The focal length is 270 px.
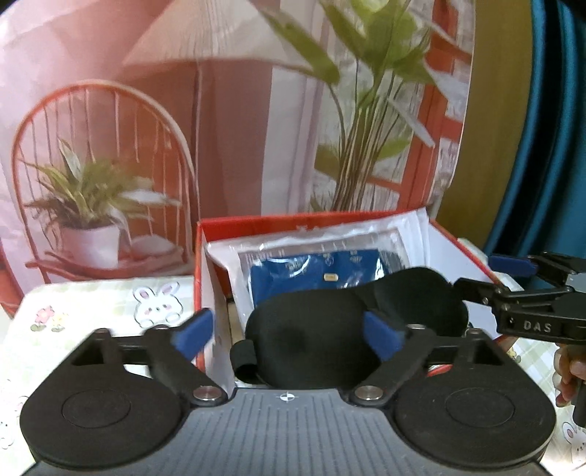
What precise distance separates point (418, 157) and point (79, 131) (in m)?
0.579

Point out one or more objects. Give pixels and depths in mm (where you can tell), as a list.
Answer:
- clear plastic packet [330, 257]
- open red box [200, 256]: 236 mm
- bunny-print cloth [110, 304]: 320 mm

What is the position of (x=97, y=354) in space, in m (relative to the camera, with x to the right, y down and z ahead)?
(-0.070, 0.040, 0.077)

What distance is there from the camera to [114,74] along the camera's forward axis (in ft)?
0.872

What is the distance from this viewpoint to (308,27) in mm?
293

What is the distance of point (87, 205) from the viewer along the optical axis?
1.171 ft

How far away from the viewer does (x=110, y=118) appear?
29.9 centimetres

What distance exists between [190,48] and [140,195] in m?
0.233

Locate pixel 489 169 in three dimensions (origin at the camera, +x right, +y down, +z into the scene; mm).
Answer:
(485, -184, 503)

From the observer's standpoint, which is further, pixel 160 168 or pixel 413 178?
pixel 413 178

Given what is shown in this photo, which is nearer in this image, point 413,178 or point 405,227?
point 405,227

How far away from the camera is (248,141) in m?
0.383

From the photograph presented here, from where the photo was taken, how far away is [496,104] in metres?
0.407

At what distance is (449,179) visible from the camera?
0.459 metres

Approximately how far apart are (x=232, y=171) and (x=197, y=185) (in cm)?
5.8

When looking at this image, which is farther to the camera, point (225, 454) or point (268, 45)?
point (268, 45)

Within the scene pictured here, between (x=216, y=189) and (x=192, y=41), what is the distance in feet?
0.762

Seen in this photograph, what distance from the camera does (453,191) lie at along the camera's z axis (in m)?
0.522
